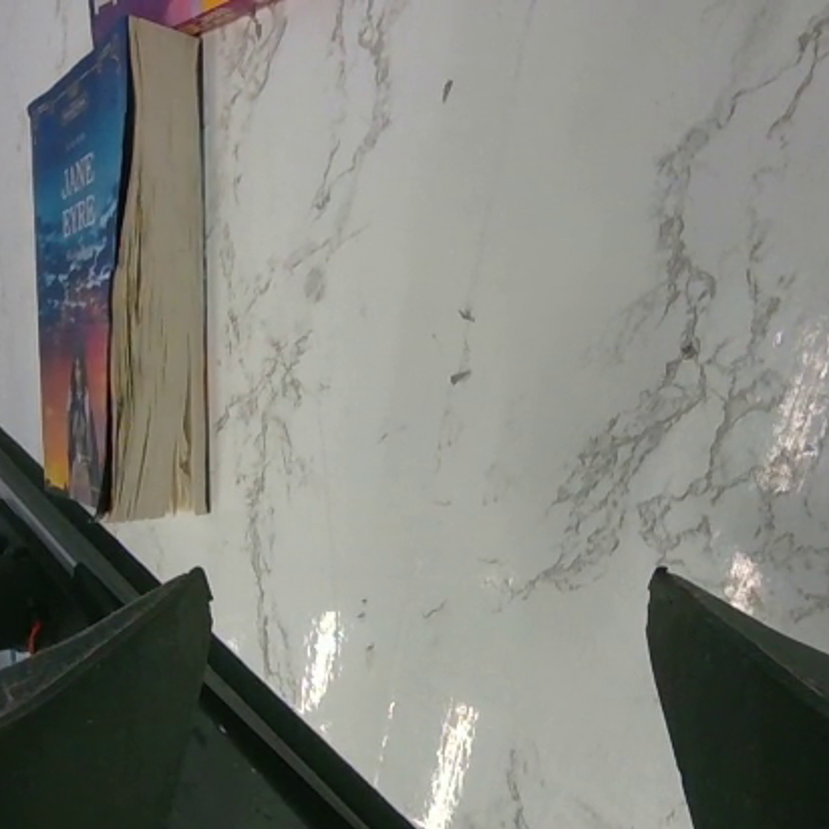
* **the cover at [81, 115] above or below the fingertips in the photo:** above
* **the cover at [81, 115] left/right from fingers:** left: 6in
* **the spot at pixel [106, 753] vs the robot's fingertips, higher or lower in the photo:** lower
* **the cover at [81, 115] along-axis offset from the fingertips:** 11in
